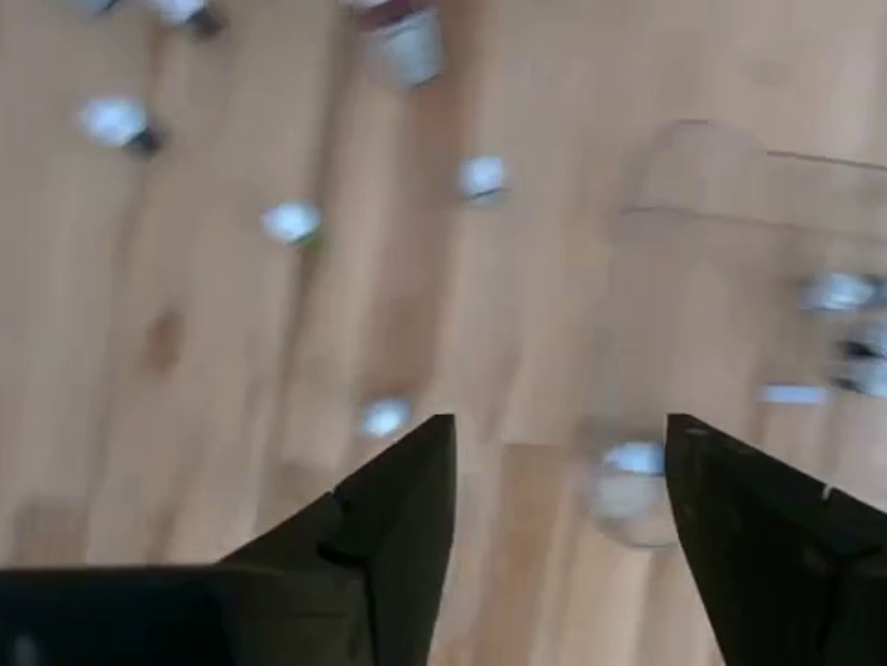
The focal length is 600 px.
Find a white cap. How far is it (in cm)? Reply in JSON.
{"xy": [113, 117], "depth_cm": 29.4}
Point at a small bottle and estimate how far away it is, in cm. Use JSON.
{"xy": [409, 52], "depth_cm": 29.4}
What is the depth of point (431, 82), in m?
0.336
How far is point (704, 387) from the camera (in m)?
0.338
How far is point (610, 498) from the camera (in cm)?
33.6
